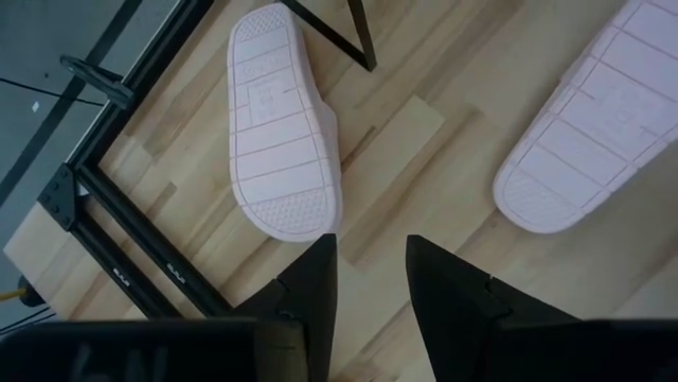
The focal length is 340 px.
What's the distance from my viewpoint to pixel [186, 278]?
=> approximately 387 millimeters
What's the distance from my viewpoint to pixel [277, 250]?
=> approximately 381 millimeters
What's the distance from my viewpoint to pixel [570, 249]?
=> approximately 322 millimeters
What's the distance from my viewpoint to pixel [48, 25]?
=> approximately 1501 millimeters
